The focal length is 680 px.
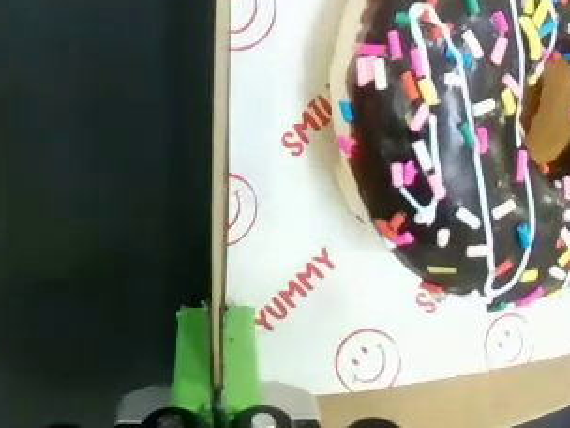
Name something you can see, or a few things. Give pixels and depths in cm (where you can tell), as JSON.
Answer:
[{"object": "black tray", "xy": [21, 53], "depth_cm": 13.5}, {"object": "square cardboard holder", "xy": [231, 15]}]

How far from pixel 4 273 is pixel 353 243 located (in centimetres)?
8.1

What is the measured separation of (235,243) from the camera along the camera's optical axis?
143 mm

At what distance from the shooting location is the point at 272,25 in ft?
0.427

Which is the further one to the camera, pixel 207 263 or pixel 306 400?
pixel 207 263

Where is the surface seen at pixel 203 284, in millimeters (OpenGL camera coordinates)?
(-20, -17, -165)

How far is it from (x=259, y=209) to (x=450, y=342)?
0.062 m

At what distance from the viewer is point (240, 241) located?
0.468 ft

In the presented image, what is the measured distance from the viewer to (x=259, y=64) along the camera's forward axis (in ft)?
0.433

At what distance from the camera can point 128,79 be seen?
0.144m

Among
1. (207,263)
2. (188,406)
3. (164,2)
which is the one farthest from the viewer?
(207,263)

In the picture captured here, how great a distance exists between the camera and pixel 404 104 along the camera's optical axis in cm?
11.2

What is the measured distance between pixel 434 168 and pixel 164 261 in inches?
2.87

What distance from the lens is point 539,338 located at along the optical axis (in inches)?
6.75

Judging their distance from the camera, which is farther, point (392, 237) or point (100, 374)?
point (100, 374)

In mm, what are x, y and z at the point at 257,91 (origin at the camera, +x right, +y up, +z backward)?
(-5, 24, -134)

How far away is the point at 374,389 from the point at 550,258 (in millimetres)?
53

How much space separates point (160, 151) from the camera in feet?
0.498
